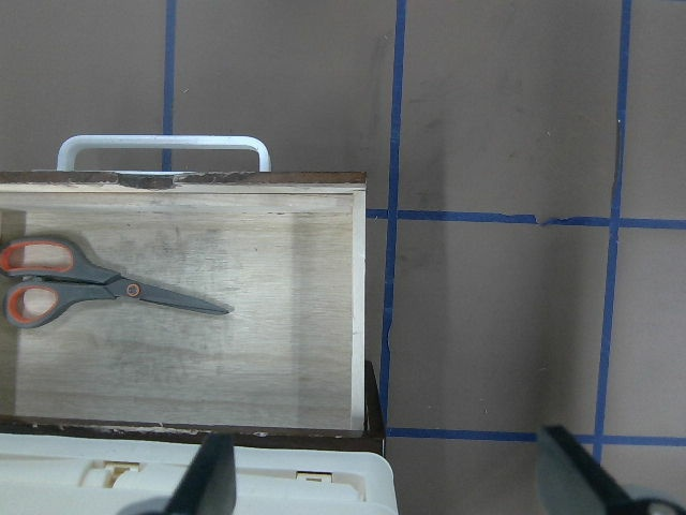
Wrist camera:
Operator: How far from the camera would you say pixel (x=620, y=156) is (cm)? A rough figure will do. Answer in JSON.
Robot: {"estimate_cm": 53}
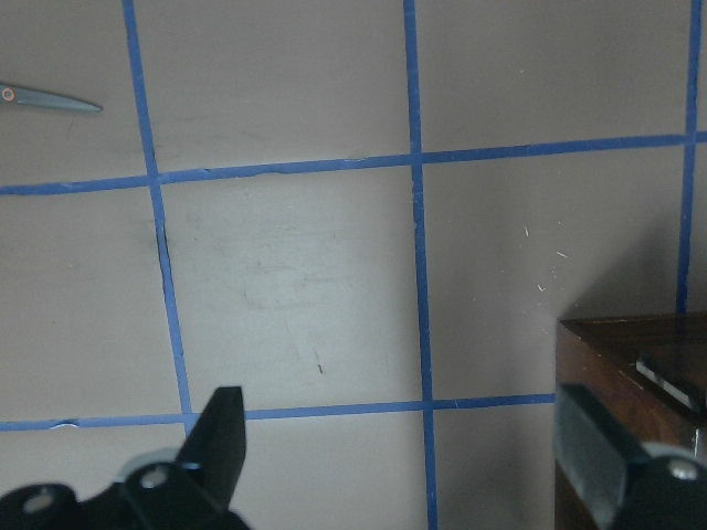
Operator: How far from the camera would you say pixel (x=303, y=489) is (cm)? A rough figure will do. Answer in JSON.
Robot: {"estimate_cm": 50}
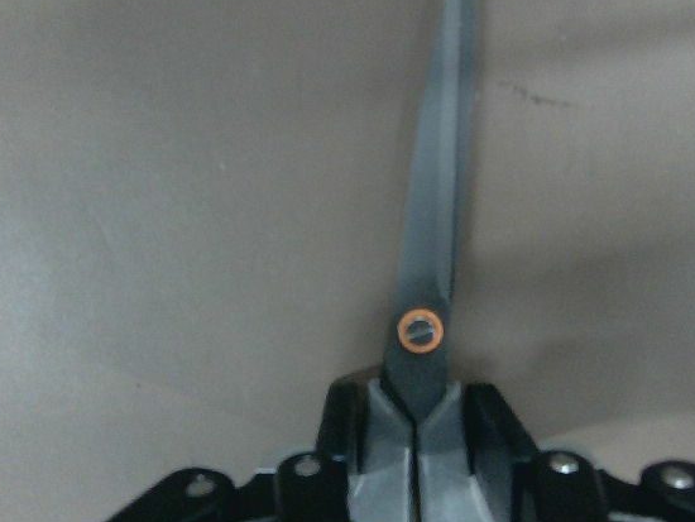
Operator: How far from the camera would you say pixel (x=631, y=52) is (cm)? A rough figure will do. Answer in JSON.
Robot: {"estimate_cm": 13}
